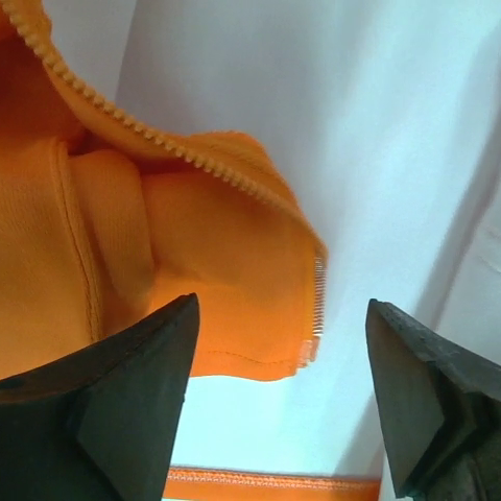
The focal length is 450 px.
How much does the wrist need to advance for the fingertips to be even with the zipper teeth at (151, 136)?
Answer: Only counting the approach direction, the zipper teeth at (151, 136) is forward of the fingertip plane by 2.1 centimeters.
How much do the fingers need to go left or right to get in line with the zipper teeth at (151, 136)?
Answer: The side offset from the fingertips to the zipper teeth at (151, 136) works out to 3.4 centimeters left.
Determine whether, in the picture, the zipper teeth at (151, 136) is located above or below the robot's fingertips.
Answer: The zipper teeth at (151, 136) appears above the robot's fingertips in the picture.
